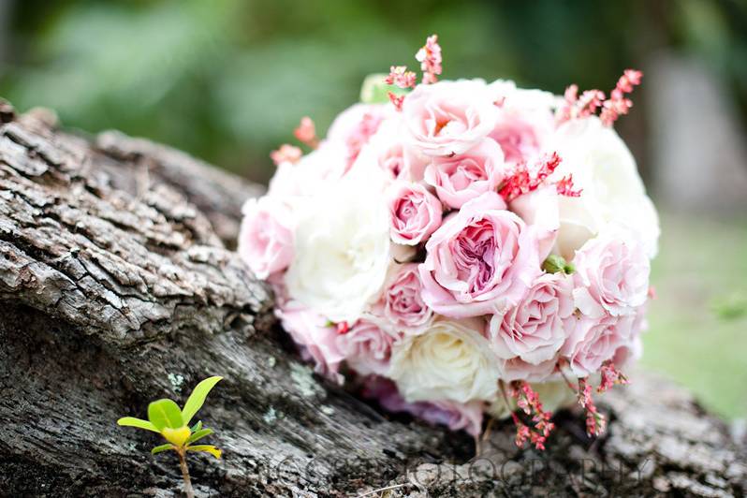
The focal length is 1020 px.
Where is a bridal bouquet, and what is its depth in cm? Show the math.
Location: (461, 246)
Endpoints: (244, 210), (646, 280)
Size in pixels = √((646 − 244)² + (280 − 210)²) = 408 px
Physical size ≈ 24.2 cm
Depth = focal length × physical size / size in pixels = 1020 × 24.2 / 408 = 60.5 cm
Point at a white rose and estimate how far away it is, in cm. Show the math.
Location: (342, 248)
Endpoints: (327, 317), (360, 171)
Size in pixels = √((360 − 327)² + (317 − 171)²) = 150 px
Physical size ≈ 9.1 cm
Depth = focal length × physical size / size in pixels = 1020 × 9.1 / 150 = 61.9 cm
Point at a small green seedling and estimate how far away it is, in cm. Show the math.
Location: (179, 427)
Endpoints: (188, 497), (195, 387)
Size in pixels = √((195 − 188)² + (497 − 387)²) = 110 px
Physical size ≈ 5.7 cm
Depth = focal length × physical size / size in pixels = 1020 × 5.7 / 110 = 52.9 cm
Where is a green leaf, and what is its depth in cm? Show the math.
Location: (378, 90)
Endpoints: (360, 89), (408, 90)
Size in pixels = √((408 − 360)² + (90 − 89)²) = 48 px
Physical size ≈ 3.1 cm
Depth = focal length × physical size / size in pixels = 1020 × 3.1 / 48 = 65.9 cm
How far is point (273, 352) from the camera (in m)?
0.631
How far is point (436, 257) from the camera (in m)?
0.577
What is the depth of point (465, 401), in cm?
61.4
